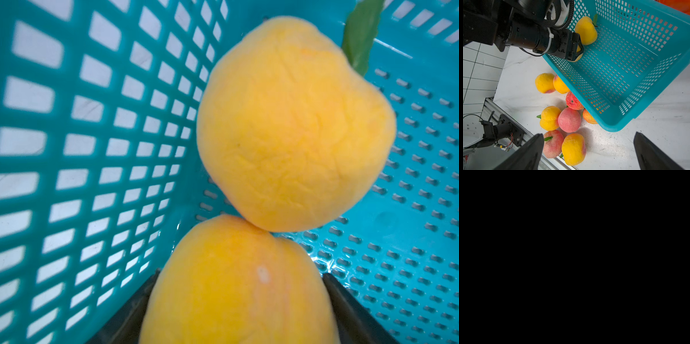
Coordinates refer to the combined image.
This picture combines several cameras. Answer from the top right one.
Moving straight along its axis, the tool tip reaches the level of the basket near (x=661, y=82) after 10.2 cm.
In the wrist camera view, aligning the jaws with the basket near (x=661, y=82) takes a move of 13.7 cm to the right and 1.2 cm up.
